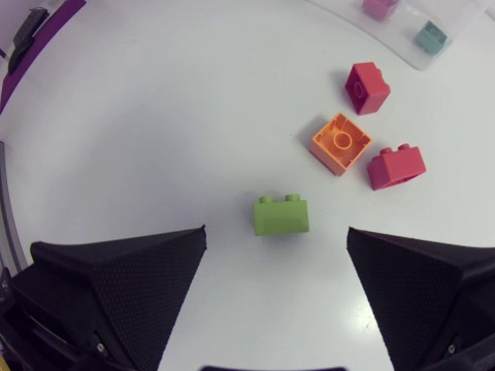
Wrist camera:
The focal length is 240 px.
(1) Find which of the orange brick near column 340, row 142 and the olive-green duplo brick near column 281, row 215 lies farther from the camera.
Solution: orange brick
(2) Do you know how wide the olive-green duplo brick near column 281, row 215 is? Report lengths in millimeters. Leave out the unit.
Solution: 19
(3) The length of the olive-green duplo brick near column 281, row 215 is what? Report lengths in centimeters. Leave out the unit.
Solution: 3.1
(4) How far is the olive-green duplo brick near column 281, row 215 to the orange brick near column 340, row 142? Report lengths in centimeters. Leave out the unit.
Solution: 7.0
